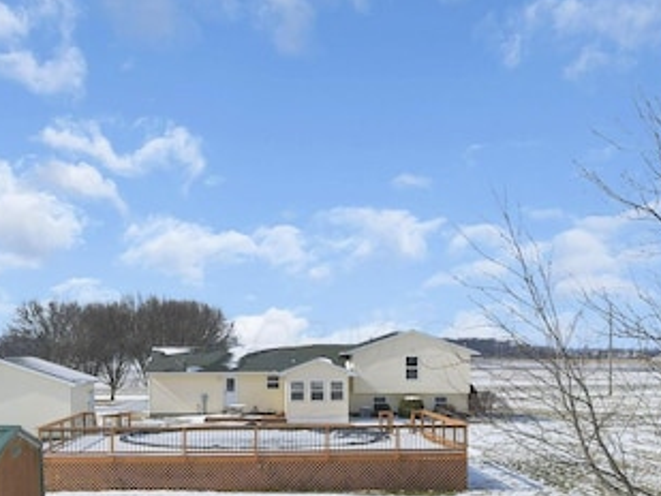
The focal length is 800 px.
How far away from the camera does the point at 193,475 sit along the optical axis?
1907 centimetres

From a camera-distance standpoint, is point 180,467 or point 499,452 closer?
point 180,467

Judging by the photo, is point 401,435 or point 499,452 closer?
point 401,435

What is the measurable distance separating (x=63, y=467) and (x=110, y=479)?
1.27 metres

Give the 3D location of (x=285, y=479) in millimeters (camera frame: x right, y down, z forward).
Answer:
(-1121, 5802, 19265)

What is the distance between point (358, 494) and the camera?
18794mm

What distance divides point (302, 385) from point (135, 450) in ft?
45.3

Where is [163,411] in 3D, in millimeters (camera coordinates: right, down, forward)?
(-8038, 7961, 37560)

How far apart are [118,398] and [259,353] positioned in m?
21.6

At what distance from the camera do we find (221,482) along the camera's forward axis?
19.1 m

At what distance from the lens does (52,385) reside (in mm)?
27794

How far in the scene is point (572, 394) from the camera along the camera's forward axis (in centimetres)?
767

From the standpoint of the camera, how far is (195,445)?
19875mm

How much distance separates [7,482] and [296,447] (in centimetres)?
1266

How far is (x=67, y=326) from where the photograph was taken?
67.5 m

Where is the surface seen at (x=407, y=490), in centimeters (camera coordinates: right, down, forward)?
(190, 604, 1920)

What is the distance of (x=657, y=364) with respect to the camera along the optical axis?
8.03 meters

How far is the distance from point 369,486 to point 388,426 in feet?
6.40

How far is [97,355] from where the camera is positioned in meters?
60.2

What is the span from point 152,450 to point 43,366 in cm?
1216

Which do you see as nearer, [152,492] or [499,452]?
[152,492]
